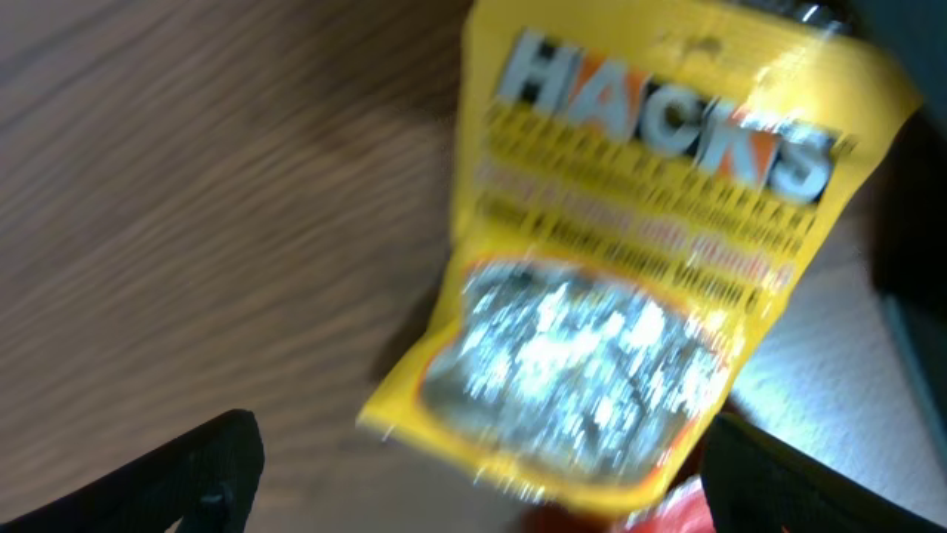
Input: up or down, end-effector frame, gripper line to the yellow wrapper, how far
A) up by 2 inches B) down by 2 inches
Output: A) up by 2 inches
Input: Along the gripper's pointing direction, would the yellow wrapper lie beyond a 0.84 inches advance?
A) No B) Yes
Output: B) Yes
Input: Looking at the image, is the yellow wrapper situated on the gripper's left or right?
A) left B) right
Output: B) right
